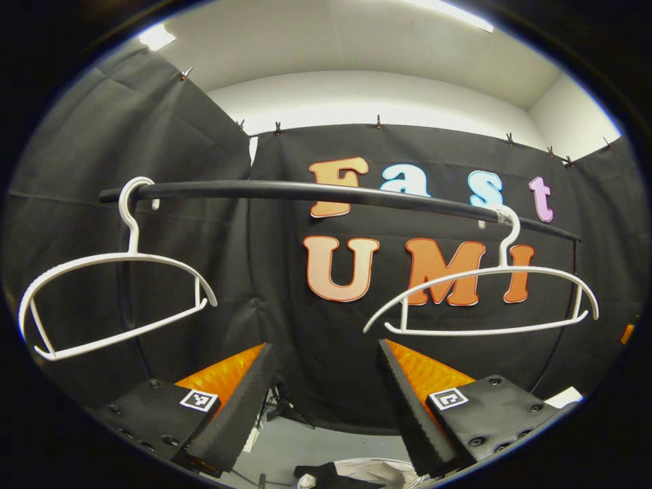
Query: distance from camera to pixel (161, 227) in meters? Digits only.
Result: 0.506
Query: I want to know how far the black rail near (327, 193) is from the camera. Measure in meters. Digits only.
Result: 0.195
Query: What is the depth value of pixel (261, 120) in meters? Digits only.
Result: 1.238
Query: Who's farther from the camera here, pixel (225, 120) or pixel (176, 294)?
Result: pixel (225, 120)
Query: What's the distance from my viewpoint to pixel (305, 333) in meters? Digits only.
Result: 0.914
